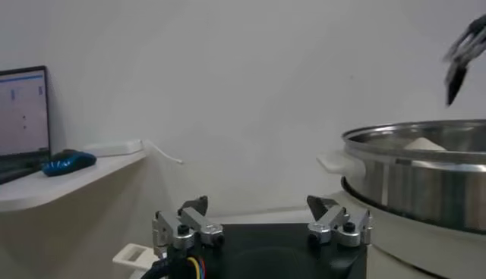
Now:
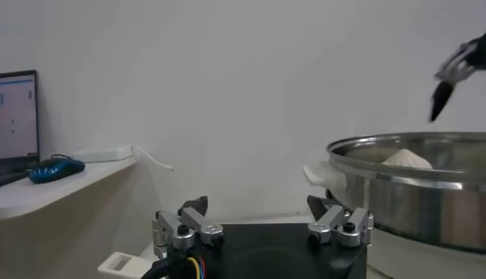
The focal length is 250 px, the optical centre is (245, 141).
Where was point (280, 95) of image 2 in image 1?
[289, 86]
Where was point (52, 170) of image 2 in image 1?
[65, 163]
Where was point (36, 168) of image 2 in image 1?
[49, 162]
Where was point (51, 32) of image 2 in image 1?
[59, 28]
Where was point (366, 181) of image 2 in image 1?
[385, 167]
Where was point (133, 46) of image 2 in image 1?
[140, 40]
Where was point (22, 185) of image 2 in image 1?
[35, 178]
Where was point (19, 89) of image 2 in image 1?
[29, 85]
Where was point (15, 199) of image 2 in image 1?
[31, 190]
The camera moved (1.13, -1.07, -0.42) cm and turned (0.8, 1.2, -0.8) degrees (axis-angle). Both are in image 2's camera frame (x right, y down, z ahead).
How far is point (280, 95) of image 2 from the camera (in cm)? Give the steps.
Match in image 1: (289, 86)
Lens distortion: small
Corrected for the turn = (289, 86) rotated by (-0.8, -1.2, 0.8) degrees = (284, 90)
Parallax in y = 90 − 95 = -5 px, too small to triangulate
Depth ≈ 62.7 cm
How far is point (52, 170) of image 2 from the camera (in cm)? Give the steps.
Match in image 1: (65, 163)
Lens distortion: small
Corrected for the turn = (65, 163) rotated by (-0.8, -1.2, 0.8) degrees = (56, 164)
Parallax in y = 164 − 170 = -6 px, too small to triangulate
Depth ≈ 45.0 cm
